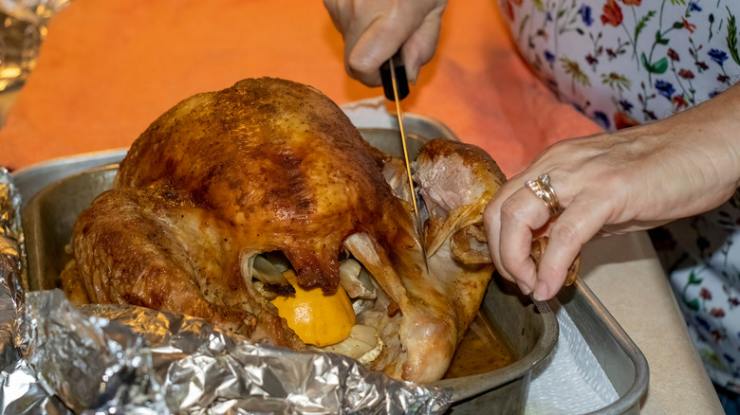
> Tell me the width of the yellow lemon seen at column 316, row 314 in the real world. Use inches. No need to be exact.
2 in
> In terms of distance to the camera, which is greater: the carving knife seen at column 397, row 94 or the yellow lemon seen at column 316, row 314?
the carving knife
> What distance is the black knife handle seen at column 398, row 78 from the camera at? Use inches. No need to be exact.
36 in
